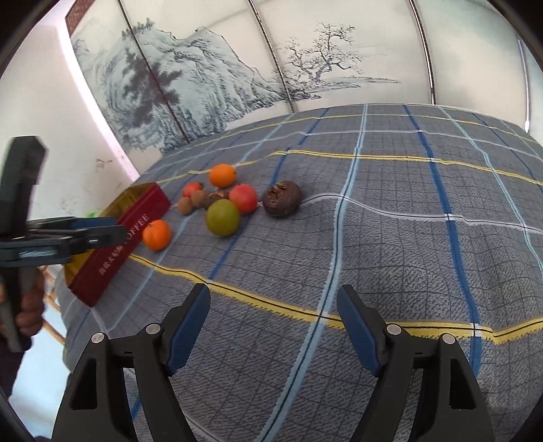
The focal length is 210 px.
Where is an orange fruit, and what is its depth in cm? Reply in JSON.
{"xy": [223, 174], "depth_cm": 29.0}
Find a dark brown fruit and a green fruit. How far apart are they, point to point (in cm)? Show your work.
Dark brown fruit: pixel (281, 200), depth ≈ 20.1 cm
Green fruit: pixel (223, 214), depth ≈ 20.3 cm
Gap in the image plane ≈ 5.9 cm
Depth gap = 20.3 − 20.1 = 0.2 cm
Straight-line distance = √(gap in the image plane² + depth gap²) = √(5.9² + 0.2²) = 5.9 cm
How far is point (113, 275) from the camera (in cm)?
24.6
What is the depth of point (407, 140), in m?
0.25
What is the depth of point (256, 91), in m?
0.63
